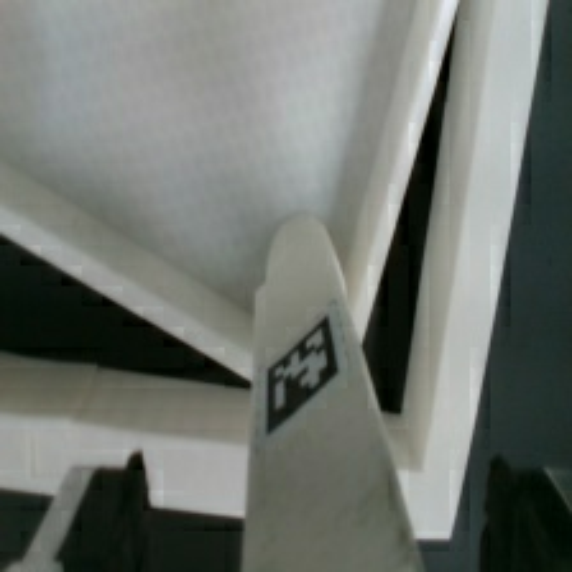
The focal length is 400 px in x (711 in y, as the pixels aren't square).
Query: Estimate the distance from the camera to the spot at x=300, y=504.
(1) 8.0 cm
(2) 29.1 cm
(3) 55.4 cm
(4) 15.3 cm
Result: (1)
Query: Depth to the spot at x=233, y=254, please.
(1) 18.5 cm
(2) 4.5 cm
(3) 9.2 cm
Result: (1)
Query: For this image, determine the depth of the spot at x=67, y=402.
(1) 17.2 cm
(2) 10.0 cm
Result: (1)
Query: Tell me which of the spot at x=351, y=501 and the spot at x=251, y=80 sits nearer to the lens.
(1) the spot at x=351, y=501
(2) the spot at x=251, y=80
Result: (1)
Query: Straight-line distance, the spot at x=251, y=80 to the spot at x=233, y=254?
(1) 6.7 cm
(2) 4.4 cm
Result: (2)
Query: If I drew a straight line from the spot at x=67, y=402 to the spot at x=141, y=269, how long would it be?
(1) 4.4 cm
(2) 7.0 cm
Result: (1)
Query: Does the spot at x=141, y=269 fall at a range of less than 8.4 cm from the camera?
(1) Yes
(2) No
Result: (2)
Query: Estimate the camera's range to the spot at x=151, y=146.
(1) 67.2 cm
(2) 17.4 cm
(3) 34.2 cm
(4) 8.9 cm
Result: (2)
